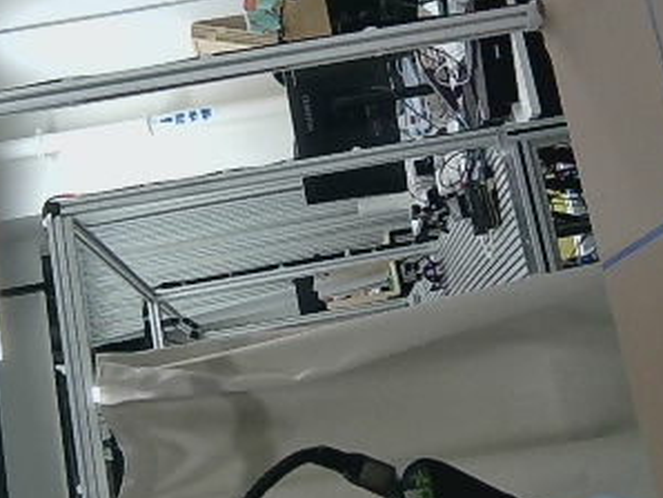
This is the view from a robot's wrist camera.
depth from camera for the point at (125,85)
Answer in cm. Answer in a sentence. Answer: The estimated depth of the point at (125,85) from the camera is 148.4 centimetres.
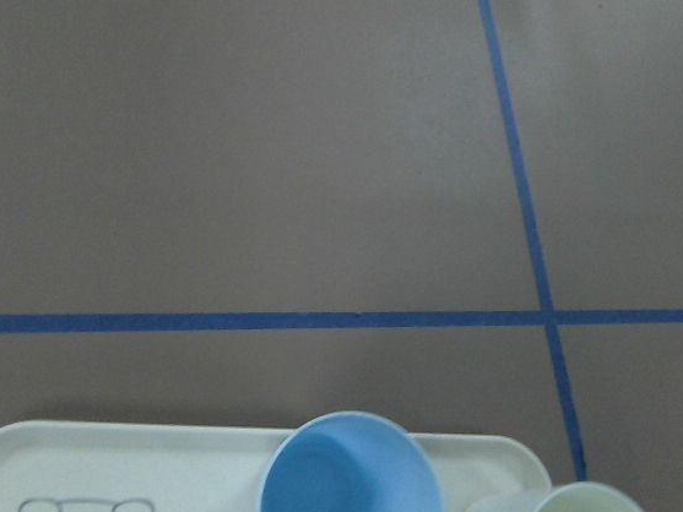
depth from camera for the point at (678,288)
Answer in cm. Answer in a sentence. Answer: The estimated depth of the point at (678,288) from the camera is 41.5 centimetres.
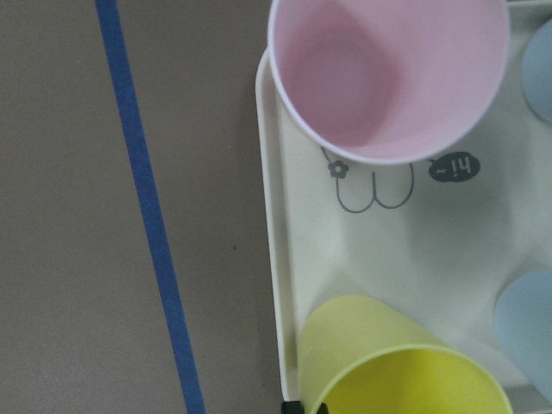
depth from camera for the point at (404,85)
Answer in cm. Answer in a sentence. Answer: The estimated depth of the point at (404,85) from the camera is 18.8 centimetres.
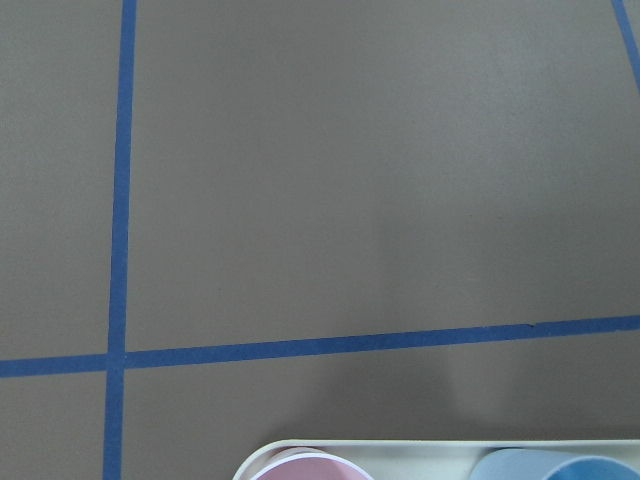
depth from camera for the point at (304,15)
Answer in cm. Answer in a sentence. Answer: The estimated depth of the point at (304,15) from the camera is 35.7 centimetres.
